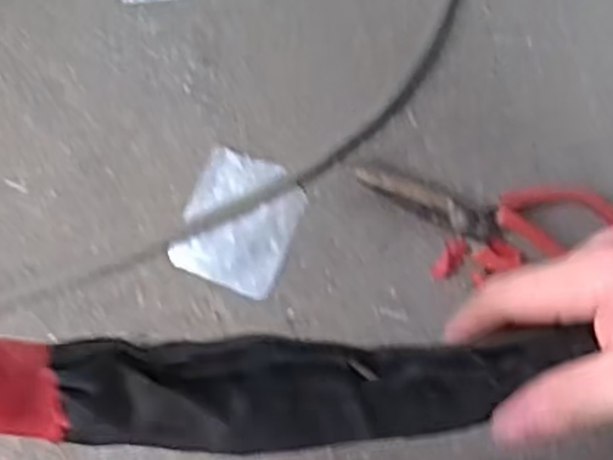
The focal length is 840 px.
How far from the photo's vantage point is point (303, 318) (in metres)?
0.555

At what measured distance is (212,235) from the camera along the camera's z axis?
1.776ft

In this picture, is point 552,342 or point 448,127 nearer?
point 552,342

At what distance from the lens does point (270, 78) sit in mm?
556

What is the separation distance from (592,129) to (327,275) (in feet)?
0.701

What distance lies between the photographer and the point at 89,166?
0.531m

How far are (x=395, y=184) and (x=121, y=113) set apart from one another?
18.5 centimetres

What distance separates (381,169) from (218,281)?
13.1cm

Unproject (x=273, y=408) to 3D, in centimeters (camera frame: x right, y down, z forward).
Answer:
(-1.2, 6.5, 30.8)

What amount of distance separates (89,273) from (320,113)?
183 millimetres

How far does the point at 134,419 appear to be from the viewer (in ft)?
0.902

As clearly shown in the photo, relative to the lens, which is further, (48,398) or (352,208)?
(352,208)

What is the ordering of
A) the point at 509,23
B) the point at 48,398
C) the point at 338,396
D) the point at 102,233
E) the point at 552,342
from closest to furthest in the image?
the point at 48,398 → the point at 338,396 → the point at 552,342 → the point at 102,233 → the point at 509,23

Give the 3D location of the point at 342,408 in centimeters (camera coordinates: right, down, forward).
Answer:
(1.3, 6.8, 32.7)

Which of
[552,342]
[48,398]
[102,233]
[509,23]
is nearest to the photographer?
[48,398]

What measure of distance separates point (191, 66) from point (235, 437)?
1.033 ft

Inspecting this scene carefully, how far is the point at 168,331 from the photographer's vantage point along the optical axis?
53.7cm

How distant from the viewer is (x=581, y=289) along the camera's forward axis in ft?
1.226

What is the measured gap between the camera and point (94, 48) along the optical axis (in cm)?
53.5

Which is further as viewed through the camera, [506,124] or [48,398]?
[506,124]

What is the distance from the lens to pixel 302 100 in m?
0.557

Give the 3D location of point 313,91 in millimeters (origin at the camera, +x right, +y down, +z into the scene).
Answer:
(4, -92, 559)

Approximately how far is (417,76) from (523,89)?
7.8 cm
